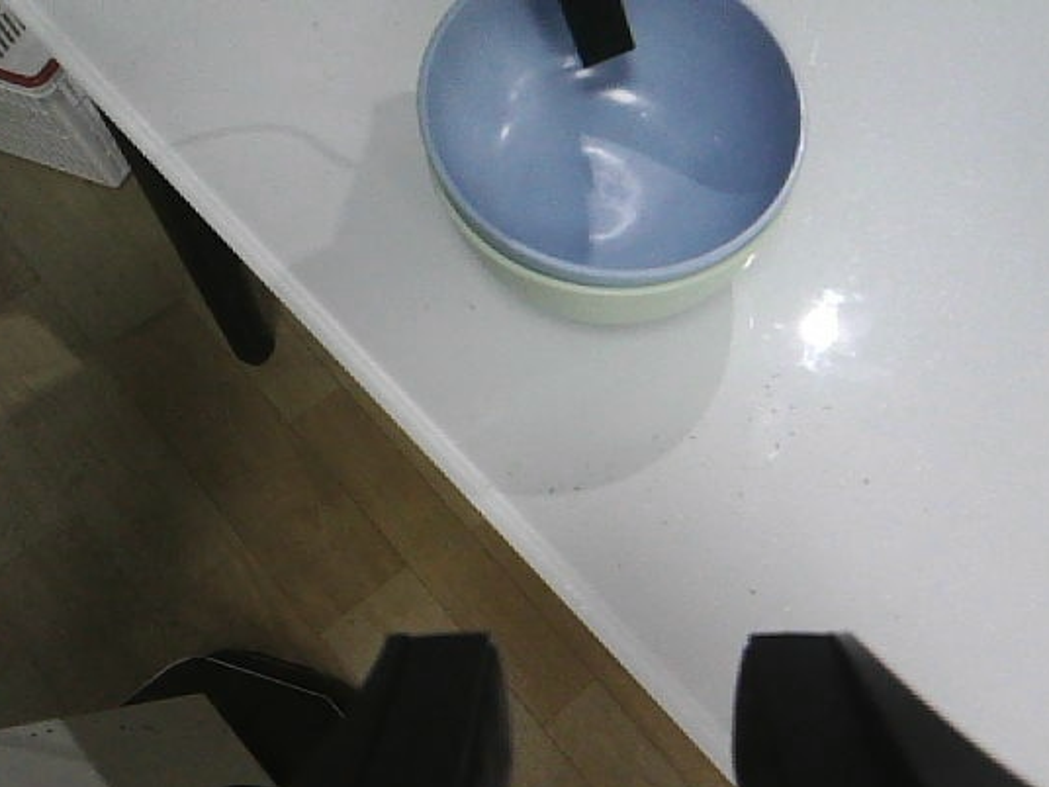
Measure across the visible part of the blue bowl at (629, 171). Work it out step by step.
Real span ≈ 13.1 cm
Edge pixels: (425, 143), (801, 143)
Span in pixels = 801 - 425 = 376 px
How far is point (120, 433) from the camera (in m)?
1.210
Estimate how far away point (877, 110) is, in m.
0.435
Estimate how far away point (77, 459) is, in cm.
119.4
